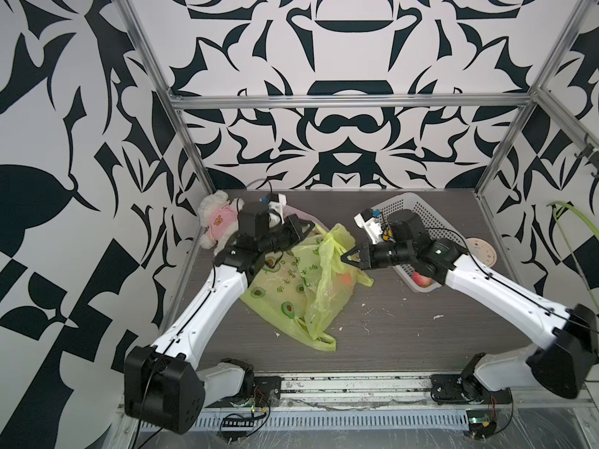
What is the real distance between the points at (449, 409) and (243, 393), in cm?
51.9
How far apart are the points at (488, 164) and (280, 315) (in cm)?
100.0
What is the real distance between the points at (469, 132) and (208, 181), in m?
1.064
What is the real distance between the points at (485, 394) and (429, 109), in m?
0.862
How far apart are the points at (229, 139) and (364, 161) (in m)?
0.528
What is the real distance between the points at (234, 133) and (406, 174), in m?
0.708
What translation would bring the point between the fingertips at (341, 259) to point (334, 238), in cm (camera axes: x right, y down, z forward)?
-1.7, -5.2, 2.1
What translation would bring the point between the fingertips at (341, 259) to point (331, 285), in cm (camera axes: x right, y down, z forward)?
-2.5, 6.5, -1.0
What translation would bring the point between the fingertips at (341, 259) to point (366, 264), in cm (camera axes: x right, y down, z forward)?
5.3, -0.1, -9.0
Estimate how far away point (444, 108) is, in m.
0.990
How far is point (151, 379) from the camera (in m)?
0.379
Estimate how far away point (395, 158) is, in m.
1.160
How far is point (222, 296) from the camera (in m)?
0.495
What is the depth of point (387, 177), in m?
1.239
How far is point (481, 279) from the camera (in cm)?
49.8
